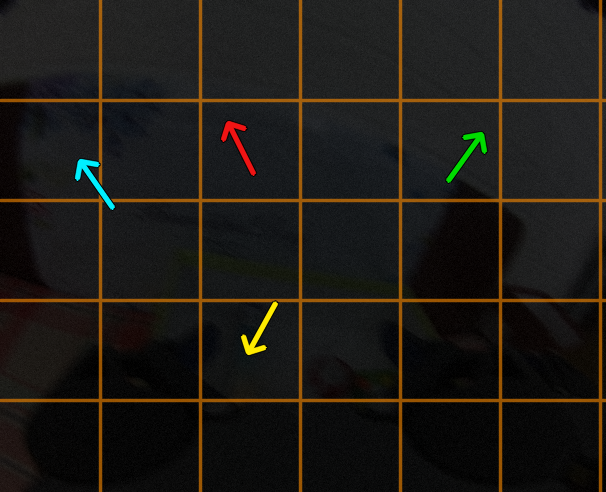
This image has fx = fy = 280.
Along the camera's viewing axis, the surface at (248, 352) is 10.2 inches out.
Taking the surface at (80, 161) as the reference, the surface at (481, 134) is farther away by 3.3 inches.
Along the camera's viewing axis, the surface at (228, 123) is 8.5 inches out.
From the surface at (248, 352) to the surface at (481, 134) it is 14.9 inches.
